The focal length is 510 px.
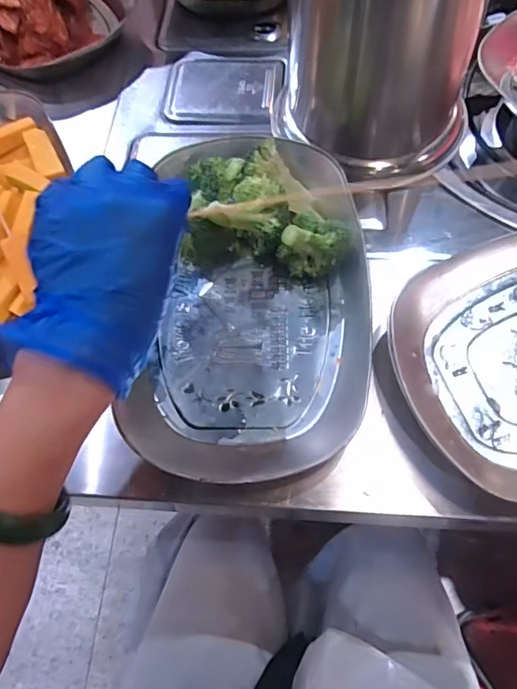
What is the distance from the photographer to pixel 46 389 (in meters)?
0.23

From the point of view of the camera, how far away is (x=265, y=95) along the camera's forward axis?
43.2cm

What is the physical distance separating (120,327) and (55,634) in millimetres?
927

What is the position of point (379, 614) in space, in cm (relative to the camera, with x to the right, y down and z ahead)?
(11.7, 26.2, 49.3)

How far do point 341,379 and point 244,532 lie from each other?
0.31 meters

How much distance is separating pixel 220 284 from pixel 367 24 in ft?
0.62

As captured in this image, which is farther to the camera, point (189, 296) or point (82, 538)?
point (82, 538)

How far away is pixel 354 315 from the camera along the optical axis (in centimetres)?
33.6

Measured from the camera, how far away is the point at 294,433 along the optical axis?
30.9cm

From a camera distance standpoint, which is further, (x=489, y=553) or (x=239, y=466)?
(x=489, y=553)

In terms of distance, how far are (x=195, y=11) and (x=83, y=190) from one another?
0.35 metres

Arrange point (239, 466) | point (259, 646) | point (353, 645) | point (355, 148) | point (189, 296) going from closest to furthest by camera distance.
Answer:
point (239, 466)
point (189, 296)
point (355, 148)
point (353, 645)
point (259, 646)

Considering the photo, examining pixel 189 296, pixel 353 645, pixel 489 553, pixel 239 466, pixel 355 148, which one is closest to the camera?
pixel 239 466

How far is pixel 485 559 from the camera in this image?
2.992 feet

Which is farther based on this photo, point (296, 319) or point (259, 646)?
point (259, 646)

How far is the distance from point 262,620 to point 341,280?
1.226ft

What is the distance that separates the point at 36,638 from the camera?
91.9 cm

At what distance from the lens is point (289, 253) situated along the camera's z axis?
1.138ft

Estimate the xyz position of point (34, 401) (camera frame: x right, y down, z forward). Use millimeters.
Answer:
(-102, 26, 231)

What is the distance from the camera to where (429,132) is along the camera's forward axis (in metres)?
0.38

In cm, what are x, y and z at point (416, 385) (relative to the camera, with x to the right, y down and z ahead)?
(9.7, 2.5, 31.2)

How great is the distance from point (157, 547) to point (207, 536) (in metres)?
0.08

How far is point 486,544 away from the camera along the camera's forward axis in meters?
0.92
